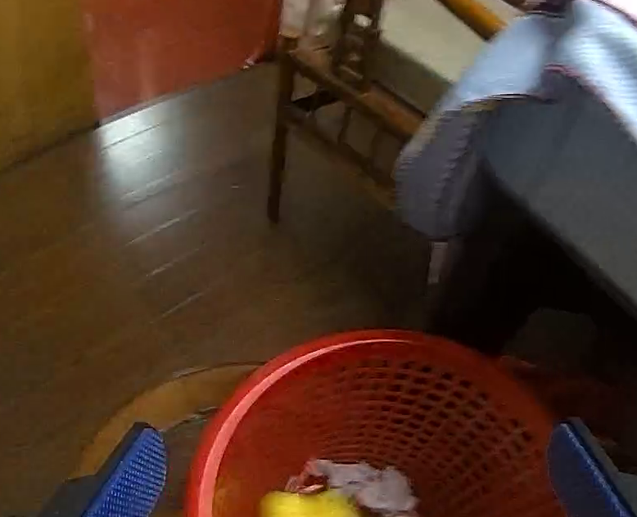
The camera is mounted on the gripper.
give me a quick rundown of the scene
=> The gripper is over a red plastic basket with holes in its side, with something yellow and some crumpled whitish stuff inside. It's on a dark, shiny wood-look floor. Behind it there's a wooden chair, and on the right a dark surface with light bluish fabric hanging over it.
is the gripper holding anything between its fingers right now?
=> no, nothing gripped
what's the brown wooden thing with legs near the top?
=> looks like a chair
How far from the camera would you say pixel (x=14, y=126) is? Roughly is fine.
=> Approximately 126cm.
